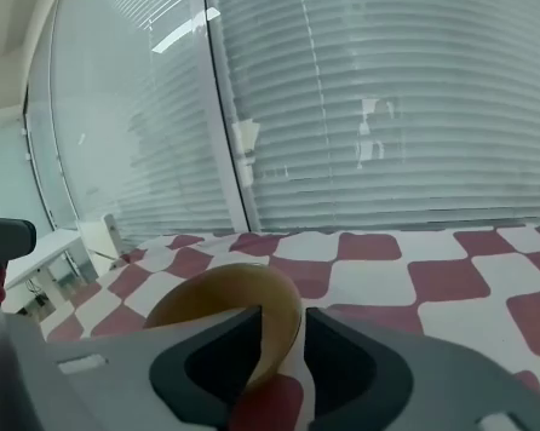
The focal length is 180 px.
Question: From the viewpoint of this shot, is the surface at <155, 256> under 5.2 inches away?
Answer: no

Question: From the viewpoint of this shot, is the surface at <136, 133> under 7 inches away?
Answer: no

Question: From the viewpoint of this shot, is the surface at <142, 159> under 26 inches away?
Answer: yes

